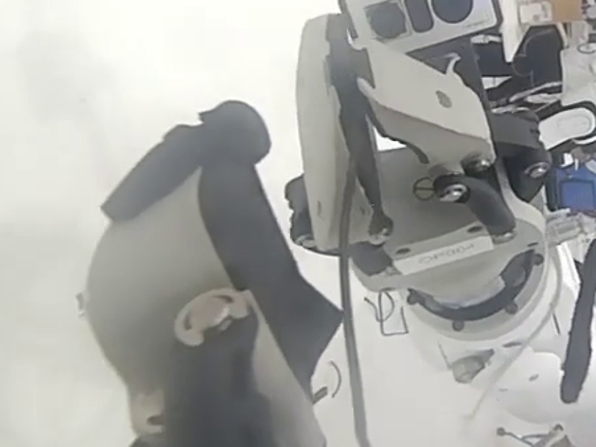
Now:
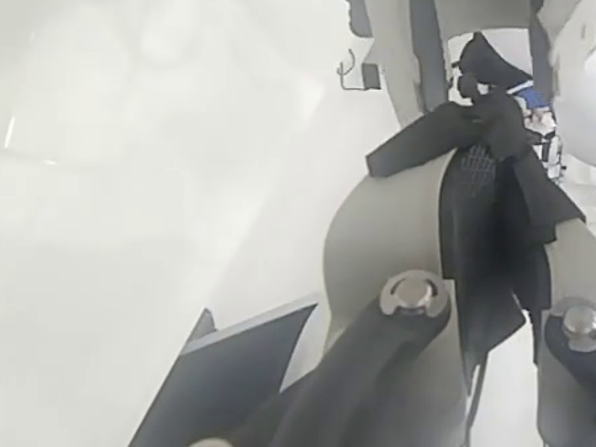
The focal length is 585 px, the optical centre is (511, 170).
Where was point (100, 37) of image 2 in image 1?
[42, 413]
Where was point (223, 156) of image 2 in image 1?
out of view
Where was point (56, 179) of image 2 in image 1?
out of view
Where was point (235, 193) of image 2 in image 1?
out of view
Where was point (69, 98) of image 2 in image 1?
out of view
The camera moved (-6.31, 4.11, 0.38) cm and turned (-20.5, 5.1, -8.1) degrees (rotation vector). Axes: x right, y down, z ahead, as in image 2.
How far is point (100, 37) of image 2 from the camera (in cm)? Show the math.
In image 1: (42, 413)
Lens distortion: small
With the camera's turn undone = (42, 413) rotated by (20.5, -5.1, 8.1) degrees = (-33, 130)
Parallax in x = -33 − 100 = -133 px
Pixels from centre = -33 − 511 = -544 px
Depth = (focal length × move right − pixels from centre × move ahead) / parallax = (585 × (-6.31) − (-544) × 0.38) / (-133) = (-3691.35 − (-206.72)) / (-133) = -3484.63 / (-133) = 26.2 cm
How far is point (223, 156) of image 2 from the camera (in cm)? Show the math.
In image 1: out of view, so can't triangulate
Estimated depth ≈ 37.4 cm
